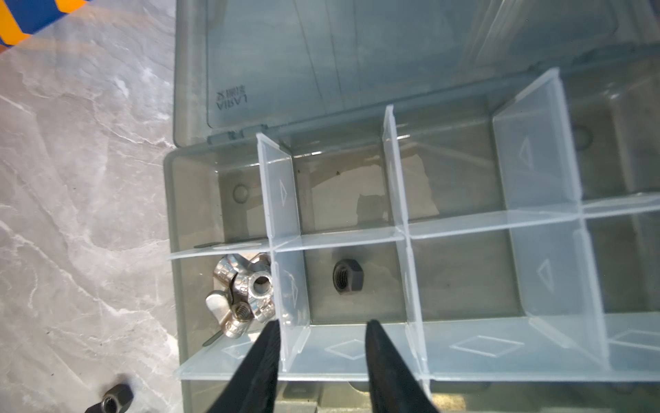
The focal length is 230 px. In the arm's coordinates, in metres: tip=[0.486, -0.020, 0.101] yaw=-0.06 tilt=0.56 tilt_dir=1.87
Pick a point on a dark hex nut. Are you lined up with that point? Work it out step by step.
Dark hex nut: pixel (113, 400)
Where the gripper would land: (343, 278)
Gap right in the picture ≈ -0.208 m
Gap up in the picture ≈ -0.111 m
Picture right, in the arm's axes = (cos(yaw), sin(yaw)) = (cos(-0.06), sin(-0.06)) = (0.998, -0.060)
Picture up, in the arm's axes = (-sin(yaw), cos(yaw)) = (0.060, 0.998)
Move = gap right × picture right + gap up × picture up = -0.208 × (0.998, -0.060) + (-0.111) × (0.060, 0.998) = (-0.214, -0.098) m
New position = tip + move = (0.486, -0.020) + (-0.214, -0.098) = (0.272, -0.118) m
Length of the move = √((-0.214)² + (-0.098)²) = 0.235 m
Lined up (within 0.02 m)? 0.235 ≥ 0.02, so no
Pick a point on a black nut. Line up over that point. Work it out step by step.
Black nut: pixel (348, 277)
Where the gripper would land: (343, 278)
Gap right in the picture ≈ 0.005 m
Gap up in the picture ≈ 0.002 m
Picture right, in the arm's axes = (cos(yaw), sin(yaw)) = (cos(-0.06), sin(-0.06)) = (0.998, -0.060)
Picture up, in the arm's axes = (-sin(yaw), cos(yaw)) = (0.060, 0.998)
Move = gap right × picture right + gap up × picture up = 0.005 × (0.998, -0.060) + 0.002 × (0.060, 0.998) = (0.005, 0.002) m
New position = tip + move = (0.486, -0.020) + (0.005, 0.002) = (0.491, -0.018) m
Length of the move = √(0.005² + 0.002²) = 0.005 m
Already lined up (within 0.02 m)? 0.005 < 0.02, so yes
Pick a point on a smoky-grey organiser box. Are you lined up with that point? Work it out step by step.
Smoky-grey organiser box: pixel (171, 200)
Where the gripper would land: (343, 278)
Gap right in the picture ≈ -0.109 m
Gap up in the picture ≈ 0.055 m
Picture right, in the arm's axes = (cos(yaw), sin(yaw)) = (cos(-0.06), sin(-0.06)) = (0.998, -0.060)
Picture up, in the arm's axes = (-sin(yaw), cos(yaw)) = (0.060, 0.998)
Move = gap right × picture right + gap up × picture up = -0.109 × (0.998, -0.060) + 0.055 × (0.060, 0.998) = (-0.105, 0.061) m
New position = tip + move = (0.486, -0.020) + (-0.105, 0.061) = (0.381, 0.041) m
Length of the move = √((-0.105)² + 0.061²) = 0.121 m
Lined up (within 0.02 m)? 0.121 ≥ 0.02, so no
